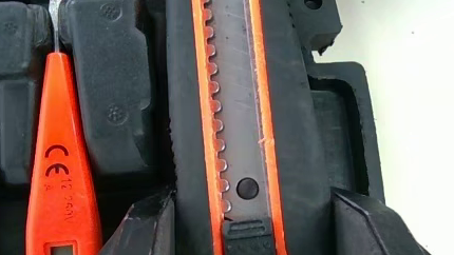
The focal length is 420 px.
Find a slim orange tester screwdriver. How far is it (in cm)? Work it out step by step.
Location: (62, 222)
Edge pixels: (31, 187), (93, 187)
Apparent size = 93 - 31 = 62 px
Physical size: about 1.5 cm
Distance = focal length * physical size / apparent size = 420 * 1.5 / 62 = 10.2 cm
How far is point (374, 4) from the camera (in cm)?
14.3
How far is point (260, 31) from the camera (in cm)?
10.0
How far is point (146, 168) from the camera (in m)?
0.105
